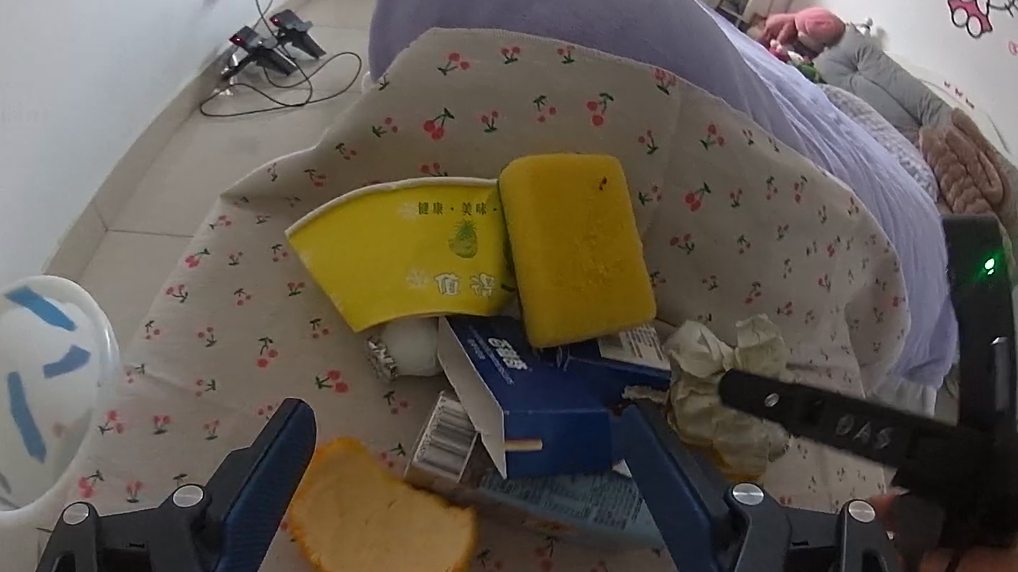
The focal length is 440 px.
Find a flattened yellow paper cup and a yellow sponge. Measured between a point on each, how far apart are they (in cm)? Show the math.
Flattened yellow paper cup: pixel (397, 254), depth: about 20.1 cm
Yellow sponge: pixel (573, 247), depth: about 18.7 cm
Gap across the image: about 7.8 cm
Depth gap = 20.1 - 18.7 = 1.4 cm
Distance = sqrt(gap across the image^2 + depth gap^2) = sqrt(7.8^2 + 1.4^2) = 7.9 cm
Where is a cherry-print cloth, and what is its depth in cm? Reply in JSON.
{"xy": [555, 110], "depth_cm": 21.4}
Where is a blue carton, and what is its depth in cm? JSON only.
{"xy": [526, 398], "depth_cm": 15.1}
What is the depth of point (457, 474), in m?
0.155
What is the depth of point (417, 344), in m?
0.211
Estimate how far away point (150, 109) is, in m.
0.677
